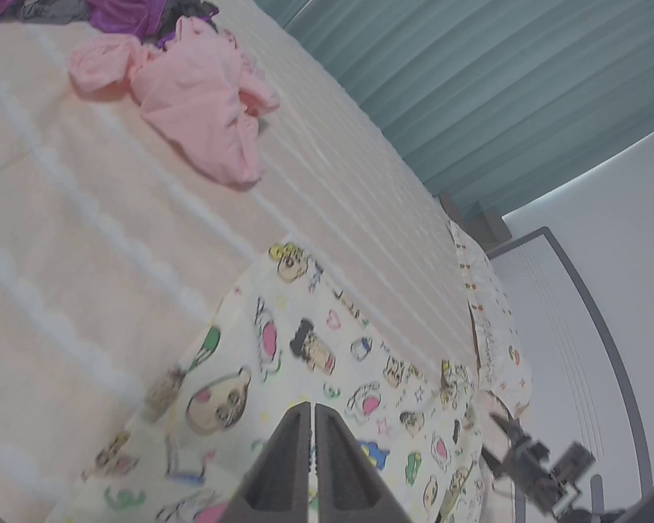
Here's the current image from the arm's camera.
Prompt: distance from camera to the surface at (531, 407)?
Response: 0.745 meters

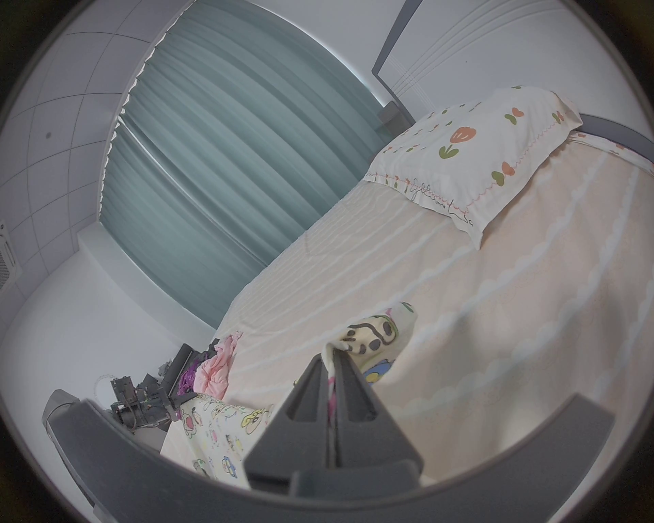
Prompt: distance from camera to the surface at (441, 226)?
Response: 0.269 meters

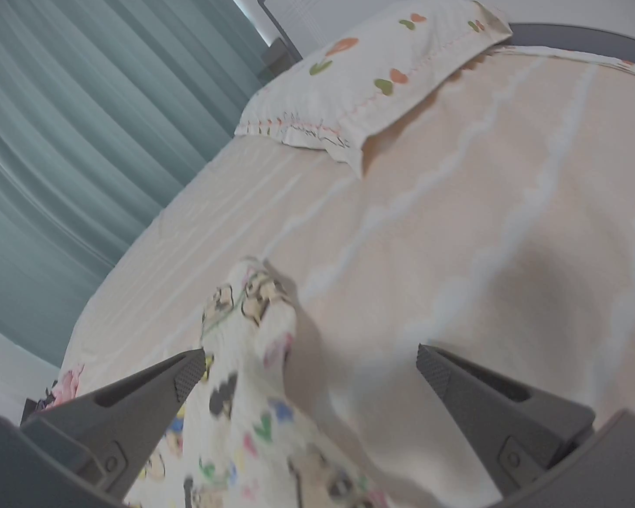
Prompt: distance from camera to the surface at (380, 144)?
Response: 0.217 meters

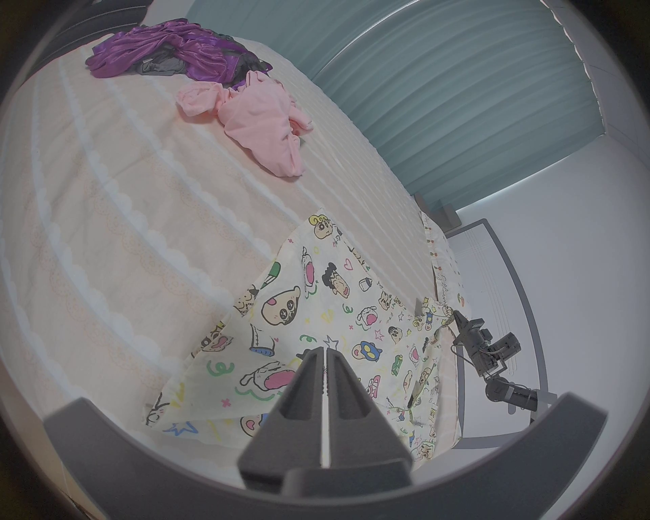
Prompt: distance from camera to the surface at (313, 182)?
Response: 0.338 meters

